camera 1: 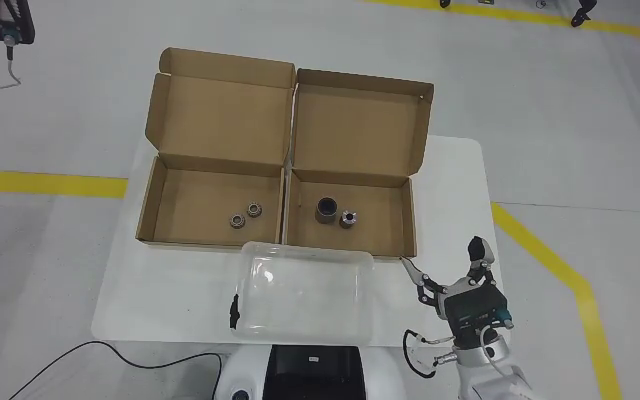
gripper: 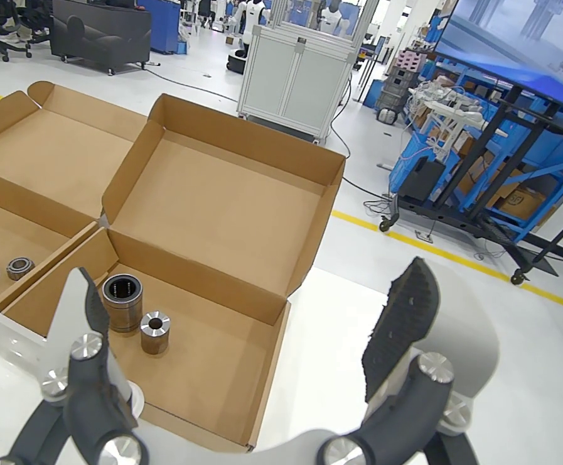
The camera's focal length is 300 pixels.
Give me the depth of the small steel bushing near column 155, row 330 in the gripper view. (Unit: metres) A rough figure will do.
0.4
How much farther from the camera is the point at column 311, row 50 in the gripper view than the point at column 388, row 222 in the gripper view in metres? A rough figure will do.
0.6
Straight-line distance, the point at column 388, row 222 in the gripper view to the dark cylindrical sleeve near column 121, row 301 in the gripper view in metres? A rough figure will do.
1.9
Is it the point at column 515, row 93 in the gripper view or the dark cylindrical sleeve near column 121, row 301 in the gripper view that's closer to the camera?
dark cylindrical sleeve near column 121, row 301 in the gripper view
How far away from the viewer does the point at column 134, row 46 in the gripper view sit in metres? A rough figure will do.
3.4
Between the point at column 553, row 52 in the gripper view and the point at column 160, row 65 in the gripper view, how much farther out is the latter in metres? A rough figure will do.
2.4
